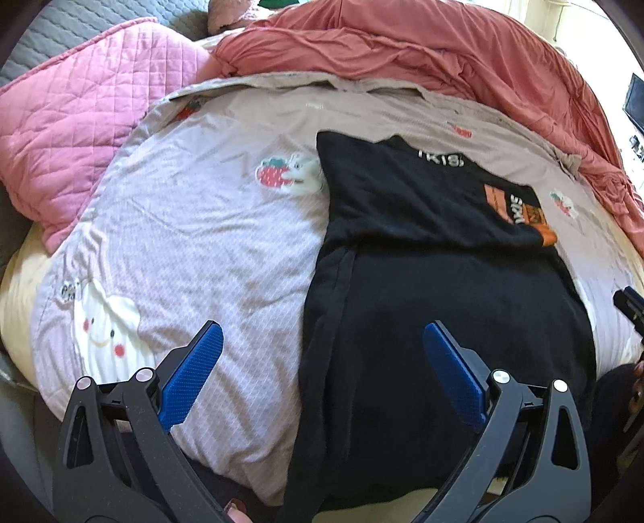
Where along the depth axis is the bare sheet at (x=209, y=225), counting from the camera? Round it. Say it as you would aloud. Twenty-five centimetres
What is the distance between the camera and the dark cloth at (x=443, y=282)? Round it. Say it as you would aloud. Twenty-one centimetres
At what distance from the camera does the spot at pixel (x=256, y=241) appear? Round it. Say it as you would aloud. Twenty-four centimetres
Is the distance from the camera to the spot at pixel (x=207, y=241) greater than the distance to the spot at pixel (x=279, y=398)? (yes/no) Yes
